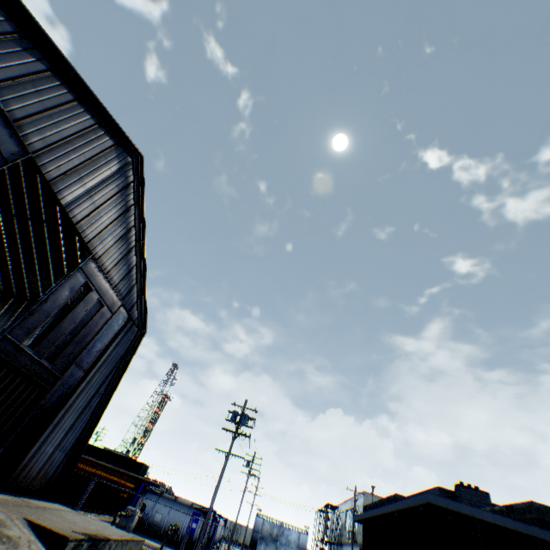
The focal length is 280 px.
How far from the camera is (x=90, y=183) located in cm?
1496

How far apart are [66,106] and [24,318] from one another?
1013 cm

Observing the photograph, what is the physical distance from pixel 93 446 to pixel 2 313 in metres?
38.9

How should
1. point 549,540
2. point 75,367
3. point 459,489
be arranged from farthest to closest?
point 459,489
point 75,367
point 549,540

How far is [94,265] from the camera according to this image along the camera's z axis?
1611 centimetres

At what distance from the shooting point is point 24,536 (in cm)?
924

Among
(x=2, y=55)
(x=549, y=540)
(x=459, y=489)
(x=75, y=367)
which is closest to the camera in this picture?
(x=2, y=55)

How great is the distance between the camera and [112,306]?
18125 millimetres

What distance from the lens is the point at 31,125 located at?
11.7 metres

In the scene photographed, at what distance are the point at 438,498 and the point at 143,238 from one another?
22.7m

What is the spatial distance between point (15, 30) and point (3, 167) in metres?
5.18

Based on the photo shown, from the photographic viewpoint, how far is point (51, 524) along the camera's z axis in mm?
10734

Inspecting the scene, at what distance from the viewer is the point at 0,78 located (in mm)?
10367

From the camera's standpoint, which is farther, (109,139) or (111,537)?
(109,139)

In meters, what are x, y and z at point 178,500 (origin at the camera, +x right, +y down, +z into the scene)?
(-8.68, 20.25, 24.69)

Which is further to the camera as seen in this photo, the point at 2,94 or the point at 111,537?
the point at 111,537

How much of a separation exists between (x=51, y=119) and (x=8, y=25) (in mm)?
3121

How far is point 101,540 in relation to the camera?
38.9 feet

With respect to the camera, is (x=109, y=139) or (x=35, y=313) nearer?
(x=35, y=313)

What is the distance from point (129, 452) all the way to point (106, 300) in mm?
81373

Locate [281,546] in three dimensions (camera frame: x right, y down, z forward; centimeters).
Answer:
(133, 5598, 5678)

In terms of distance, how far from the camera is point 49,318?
46.0ft

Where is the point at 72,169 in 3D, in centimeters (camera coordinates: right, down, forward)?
(-1017, -529, 1381)
